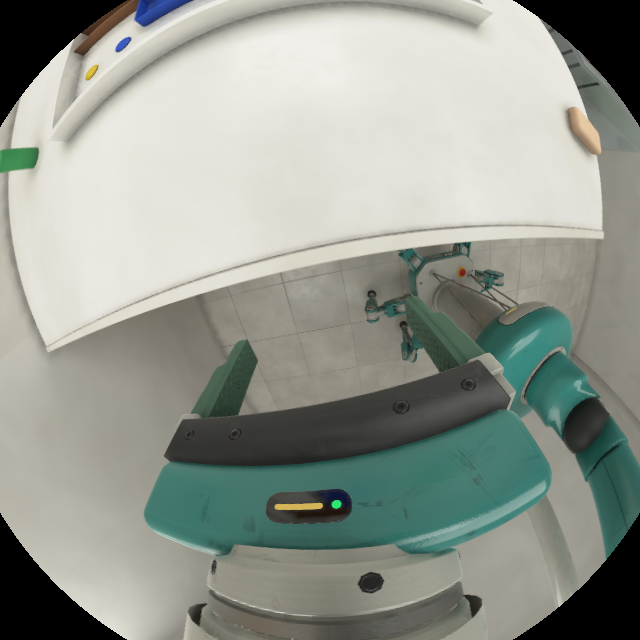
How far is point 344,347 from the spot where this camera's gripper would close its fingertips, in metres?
1.149

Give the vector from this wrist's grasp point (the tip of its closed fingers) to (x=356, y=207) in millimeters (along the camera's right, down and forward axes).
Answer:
(27, -106, 25)

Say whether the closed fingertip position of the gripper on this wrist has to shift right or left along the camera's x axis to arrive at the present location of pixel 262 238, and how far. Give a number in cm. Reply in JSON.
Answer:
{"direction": "left", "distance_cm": 5.6}

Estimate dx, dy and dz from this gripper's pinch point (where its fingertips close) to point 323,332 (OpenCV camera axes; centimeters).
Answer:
(1.5, 6.1, 108.7)

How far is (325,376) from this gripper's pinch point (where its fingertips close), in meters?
1.275

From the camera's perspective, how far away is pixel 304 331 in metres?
1.237

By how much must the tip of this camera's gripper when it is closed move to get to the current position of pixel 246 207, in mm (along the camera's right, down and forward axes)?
(-70, -109, 24)

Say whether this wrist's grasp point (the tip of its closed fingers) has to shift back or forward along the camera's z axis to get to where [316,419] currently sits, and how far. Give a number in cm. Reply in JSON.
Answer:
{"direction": "back", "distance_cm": 9.3}

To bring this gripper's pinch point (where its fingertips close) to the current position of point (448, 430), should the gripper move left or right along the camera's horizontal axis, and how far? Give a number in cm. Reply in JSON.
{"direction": "right", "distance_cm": 2.7}

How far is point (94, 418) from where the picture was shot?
38.2 centimetres

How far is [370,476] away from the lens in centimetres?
3.9

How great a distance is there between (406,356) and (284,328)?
2.162 feet

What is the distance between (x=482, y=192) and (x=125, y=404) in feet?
3.274

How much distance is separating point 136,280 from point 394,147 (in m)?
0.308

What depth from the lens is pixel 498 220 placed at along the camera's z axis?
173 millimetres

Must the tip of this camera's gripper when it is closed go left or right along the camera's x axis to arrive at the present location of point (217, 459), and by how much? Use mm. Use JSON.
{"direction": "left", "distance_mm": 35}

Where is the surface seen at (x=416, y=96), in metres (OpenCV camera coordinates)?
(0.091, -0.210, 0.122)

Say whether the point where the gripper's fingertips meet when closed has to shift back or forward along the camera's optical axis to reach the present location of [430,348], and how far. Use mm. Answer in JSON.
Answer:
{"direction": "back", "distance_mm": 46}

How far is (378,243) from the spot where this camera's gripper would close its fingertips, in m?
0.096

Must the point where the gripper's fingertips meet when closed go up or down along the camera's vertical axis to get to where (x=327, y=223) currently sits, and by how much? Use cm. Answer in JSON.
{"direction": "up", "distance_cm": 9.2}
